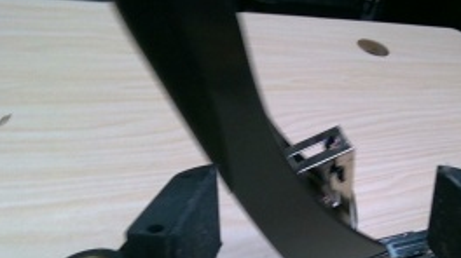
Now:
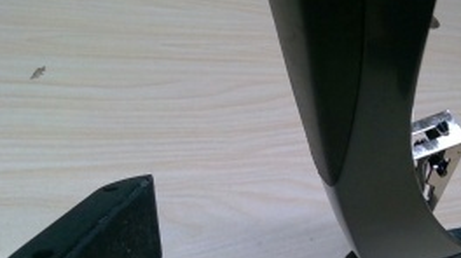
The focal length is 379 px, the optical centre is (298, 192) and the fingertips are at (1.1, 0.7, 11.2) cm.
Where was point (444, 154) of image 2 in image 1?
[335, 162]
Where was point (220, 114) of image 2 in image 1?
[179, 147]
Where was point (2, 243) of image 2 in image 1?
out of view
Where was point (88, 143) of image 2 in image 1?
[51, 182]
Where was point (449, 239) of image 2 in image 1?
[366, 238]
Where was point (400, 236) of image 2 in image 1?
[313, 236]
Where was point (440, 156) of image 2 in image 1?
[335, 164]
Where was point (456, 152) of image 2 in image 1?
[346, 160]
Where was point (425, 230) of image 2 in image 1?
[338, 231]
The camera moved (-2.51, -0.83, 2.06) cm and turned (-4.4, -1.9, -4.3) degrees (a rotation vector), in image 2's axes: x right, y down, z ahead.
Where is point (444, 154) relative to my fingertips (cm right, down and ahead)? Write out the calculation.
Match in image 1: (335, 162)
Lens distortion: small
Corrected for the turn = (335, 162) rotated by (4.4, 1.9, 4.3) degrees = (351, 136)
Parallax in x = 351 - 444 = -93 px
Pixels from centre = 351 - 298 = 53 px
Depth = (focal length × move right - pixels from centre × move ahead) / parallax = (379 × (-2.51) - 53 × 2.06) / (-93) = (-951.29 - 109.18) / (-93) = -1060.47 / (-93) = 11.4 cm
Right of the camera = (x - centre x) × depth / focal length = (444 - 298) × 11.4 / 379 = 4.4 cm
Down from the camera = (y - centre y) × depth / focal length = (154 - 192) × 11.4 / 379 = -1.1 cm
Offset = (right, down, depth) - fingertips = (4.4, -1.1, 11.4) - (1.1, 0.7, 11.2) = (3.3, -1.8, 0.2) cm
Would closing now pinch that exact spot? maybe
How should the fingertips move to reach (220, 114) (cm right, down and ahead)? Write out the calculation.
Match in image 1: (179, 147)
Lens distortion: small
Corrected for the turn = (179, 147) rotated by (4.4, 1.9, 4.3) degrees = (196, 109)
Parallax in x = 196 - 220 = -24 px
Pixels from centre = 196 - 298 = -102 px
Depth = (focal length × move right - pixels from centre × move ahead) / parallax = (379 × (-2.51) - (-102) × 2.06) / (-24) = (-951.29 - (-210.12)) / (-24) = -741.17 / (-24) = 30.9 cm
Right of the camera = (x - centre x) × depth / focal length = (220 - 298) × 30.9 / 379 = -6.4 cm
Down from the camera = (y - centre y) × depth / focal length = (114 - 192) × 30.9 / 379 = -6.4 cm
Offset = (right, down, depth) - fingertips = (-6.4, -6.4, 30.9) - (1.1, 0.7, 11.2) = (-7.5, -7.1, 19.7) cm
Would closing now pinch that exact spot? no
